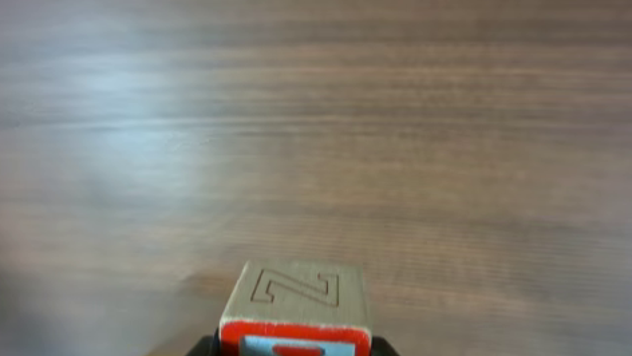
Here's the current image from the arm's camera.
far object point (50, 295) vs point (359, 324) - Point (50, 295).
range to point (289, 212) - 27 centimeters.
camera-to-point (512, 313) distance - 25 centimeters.
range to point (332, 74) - 26 centimeters.
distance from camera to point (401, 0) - 25 centimeters.
